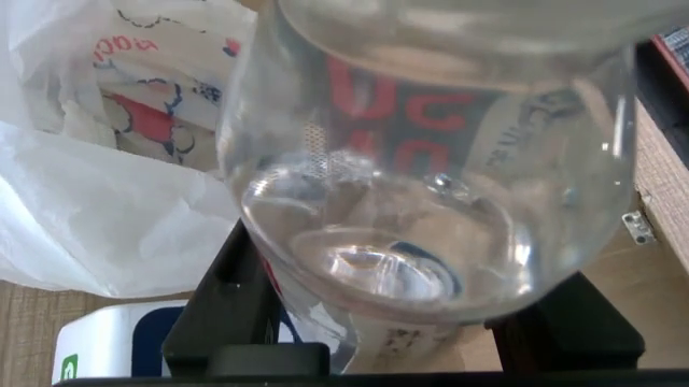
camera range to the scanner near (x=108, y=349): 14.5 centimetres
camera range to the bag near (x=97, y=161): 14.0 centimetres
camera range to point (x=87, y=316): 15.7 centimetres
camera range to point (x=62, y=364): 16.0 centimetres
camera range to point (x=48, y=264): 13.8 centimetres
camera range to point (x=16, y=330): 16.6 centimetres
